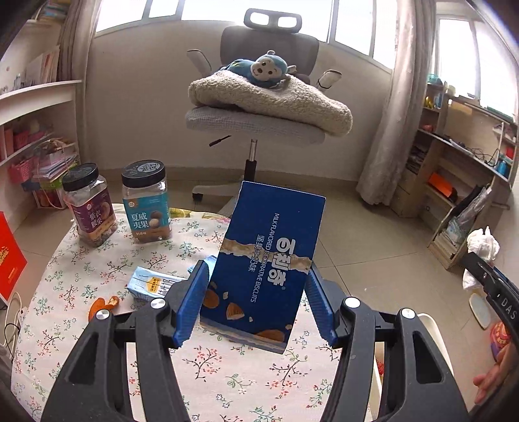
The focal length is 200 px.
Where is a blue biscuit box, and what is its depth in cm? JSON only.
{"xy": [255, 291], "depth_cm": 10.2}
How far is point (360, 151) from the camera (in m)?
1.343
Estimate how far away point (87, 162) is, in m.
0.931
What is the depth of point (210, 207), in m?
1.028
